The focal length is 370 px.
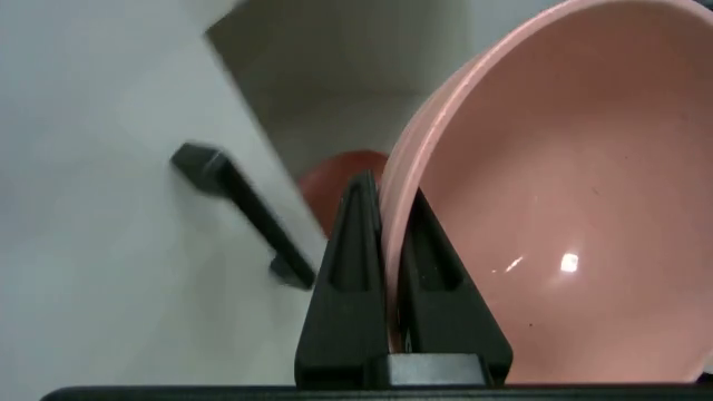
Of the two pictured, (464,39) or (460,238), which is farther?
(464,39)

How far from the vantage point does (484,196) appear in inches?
6.11

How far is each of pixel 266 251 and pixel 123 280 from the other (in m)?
0.076

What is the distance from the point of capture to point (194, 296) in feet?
0.535

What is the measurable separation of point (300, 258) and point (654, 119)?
0.162 m

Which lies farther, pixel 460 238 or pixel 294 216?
pixel 294 216

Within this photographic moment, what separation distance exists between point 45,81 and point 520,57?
0.144 m

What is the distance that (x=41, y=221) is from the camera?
110 mm

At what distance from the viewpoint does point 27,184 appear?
0.106m

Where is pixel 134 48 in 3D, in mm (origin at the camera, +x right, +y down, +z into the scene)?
(-77, -55, 126)

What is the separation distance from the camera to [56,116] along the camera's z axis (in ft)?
0.359

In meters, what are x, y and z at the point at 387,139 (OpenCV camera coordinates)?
(0.048, -0.097, 0.536)

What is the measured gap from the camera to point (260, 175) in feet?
0.616

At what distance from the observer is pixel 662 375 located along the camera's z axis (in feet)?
0.458

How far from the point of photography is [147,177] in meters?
0.137

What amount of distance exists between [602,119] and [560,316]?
84mm

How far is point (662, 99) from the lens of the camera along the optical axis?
0.423ft

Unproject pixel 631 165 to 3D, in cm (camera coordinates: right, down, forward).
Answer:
(11.4, -1.7, 14.8)

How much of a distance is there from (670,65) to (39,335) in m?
0.220

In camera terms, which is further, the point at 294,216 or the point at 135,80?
the point at 294,216

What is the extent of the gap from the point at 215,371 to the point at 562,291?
0.168m

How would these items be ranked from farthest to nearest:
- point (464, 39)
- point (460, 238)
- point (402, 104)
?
point (402, 104) → point (464, 39) → point (460, 238)

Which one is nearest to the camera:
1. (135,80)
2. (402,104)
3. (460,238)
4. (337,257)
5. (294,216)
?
(337,257)
